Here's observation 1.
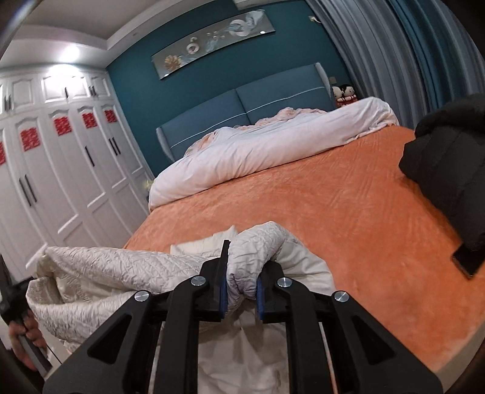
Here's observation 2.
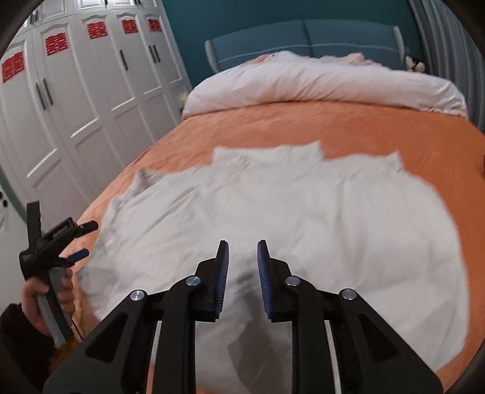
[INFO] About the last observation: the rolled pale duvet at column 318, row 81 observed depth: 63 cm.
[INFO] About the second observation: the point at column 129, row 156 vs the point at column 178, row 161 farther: The point at column 129, row 156.
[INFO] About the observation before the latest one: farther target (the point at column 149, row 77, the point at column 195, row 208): The point at column 149, row 77.
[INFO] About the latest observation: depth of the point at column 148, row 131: 134 cm.
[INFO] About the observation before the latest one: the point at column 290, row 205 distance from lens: 58 cm.
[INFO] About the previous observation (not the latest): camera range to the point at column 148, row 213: 185 cm.
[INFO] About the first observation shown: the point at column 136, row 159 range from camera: 191 cm.
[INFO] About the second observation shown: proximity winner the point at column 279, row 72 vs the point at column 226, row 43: The point at column 279, row 72.
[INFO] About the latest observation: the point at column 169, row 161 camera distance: 55 cm.
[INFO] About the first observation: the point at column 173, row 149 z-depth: 180 cm.
